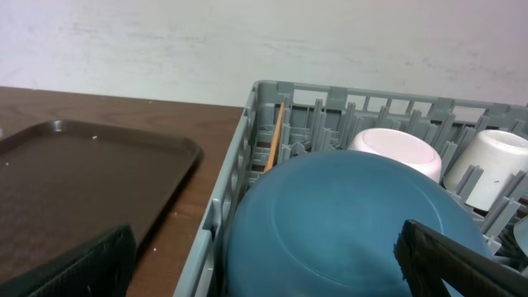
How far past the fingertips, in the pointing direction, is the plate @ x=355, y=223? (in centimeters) about 7.1 centimeters
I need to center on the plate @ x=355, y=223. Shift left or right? right
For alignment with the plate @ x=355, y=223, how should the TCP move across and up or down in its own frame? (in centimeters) right: 6.3 centimeters / down: 5.0 centimeters
